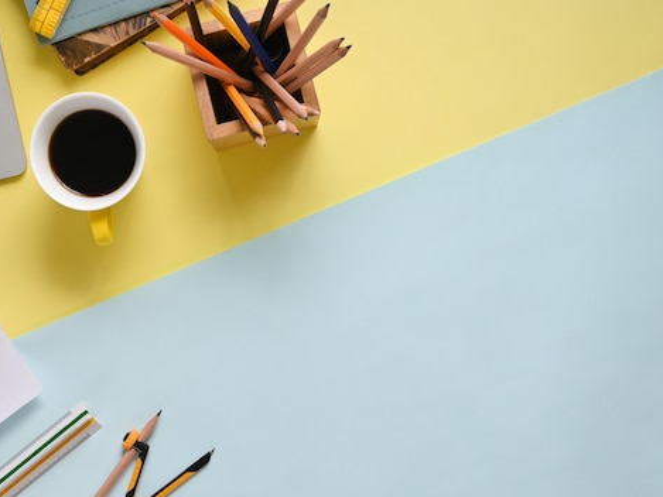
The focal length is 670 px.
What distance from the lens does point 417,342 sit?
0.60 metres

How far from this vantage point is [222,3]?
567mm

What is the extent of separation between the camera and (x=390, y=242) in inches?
23.3

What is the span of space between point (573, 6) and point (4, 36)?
0.50 meters

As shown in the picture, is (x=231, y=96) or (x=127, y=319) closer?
(x=231, y=96)

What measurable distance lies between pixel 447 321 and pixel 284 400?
0.52 ft

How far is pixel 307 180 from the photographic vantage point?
586 millimetres

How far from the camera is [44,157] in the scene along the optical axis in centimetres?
51

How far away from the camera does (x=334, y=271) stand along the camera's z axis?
1.94ft

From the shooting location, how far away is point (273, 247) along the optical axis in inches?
23.1

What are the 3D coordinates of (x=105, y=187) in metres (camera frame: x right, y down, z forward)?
(-0.18, -0.05, 0.54)

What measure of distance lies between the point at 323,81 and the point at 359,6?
0.07 meters

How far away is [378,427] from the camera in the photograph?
1.94ft

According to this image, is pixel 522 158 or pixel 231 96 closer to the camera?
pixel 231 96

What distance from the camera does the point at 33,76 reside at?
1.87 feet

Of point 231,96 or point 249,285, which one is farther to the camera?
point 249,285

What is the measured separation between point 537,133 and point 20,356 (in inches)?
19.2

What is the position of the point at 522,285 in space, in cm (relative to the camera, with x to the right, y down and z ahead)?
(17, 3, 60)

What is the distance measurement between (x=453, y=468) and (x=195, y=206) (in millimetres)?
323

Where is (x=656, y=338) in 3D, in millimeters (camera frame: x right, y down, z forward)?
(290, 80, 611)

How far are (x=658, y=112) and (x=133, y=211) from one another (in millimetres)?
470
